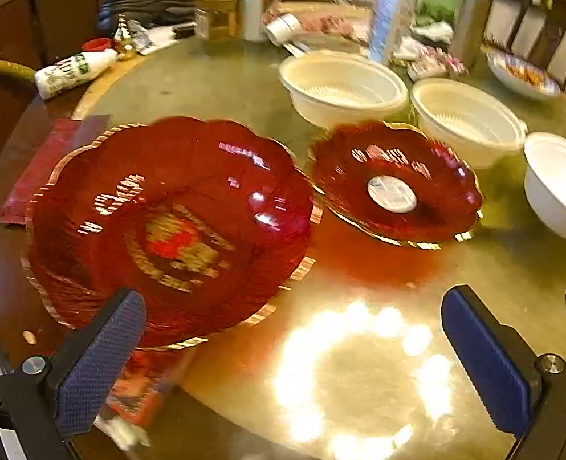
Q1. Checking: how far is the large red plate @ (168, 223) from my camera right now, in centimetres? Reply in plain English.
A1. The distance from the camera to the large red plate @ (168, 223) is 26.7 centimetres.

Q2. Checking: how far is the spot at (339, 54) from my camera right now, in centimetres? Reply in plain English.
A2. The distance from the camera to the spot at (339, 54) is 41.2 centimetres.

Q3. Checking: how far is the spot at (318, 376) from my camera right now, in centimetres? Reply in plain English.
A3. The distance from the camera to the spot at (318, 376) is 23.6 centimetres.

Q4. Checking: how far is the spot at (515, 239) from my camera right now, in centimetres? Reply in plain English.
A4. The distance from the camera to the spot at (515, 239) is 32.9 centimetres.

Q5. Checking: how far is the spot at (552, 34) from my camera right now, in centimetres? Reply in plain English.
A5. The distance from the camera to the spot at (552, 34) is 99.2 centimetres.

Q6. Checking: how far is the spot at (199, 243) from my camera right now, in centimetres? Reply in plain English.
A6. The distance from the camera to the spot at (199, 243) is 25.9 centimetres.

